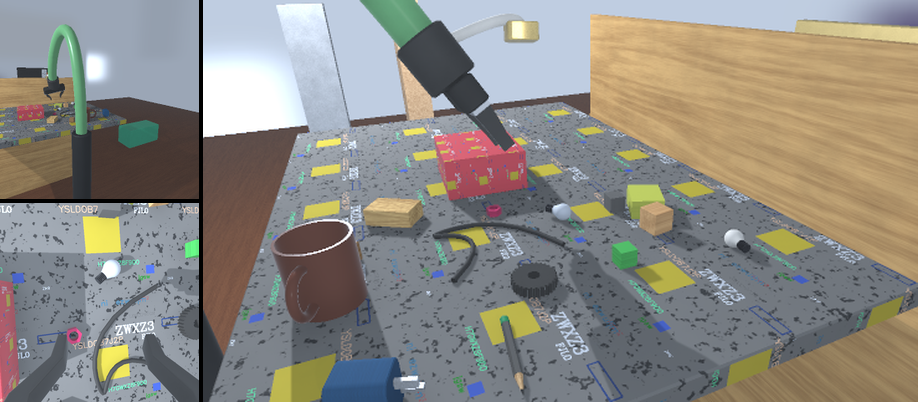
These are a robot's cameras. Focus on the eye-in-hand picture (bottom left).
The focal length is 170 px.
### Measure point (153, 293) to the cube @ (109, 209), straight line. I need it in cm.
13.2

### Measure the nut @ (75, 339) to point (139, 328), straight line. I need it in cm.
9.7

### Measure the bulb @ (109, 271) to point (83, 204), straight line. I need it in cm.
9.6

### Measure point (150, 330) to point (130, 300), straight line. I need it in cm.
5.8

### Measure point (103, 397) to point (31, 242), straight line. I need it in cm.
23.8

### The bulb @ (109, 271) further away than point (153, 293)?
no

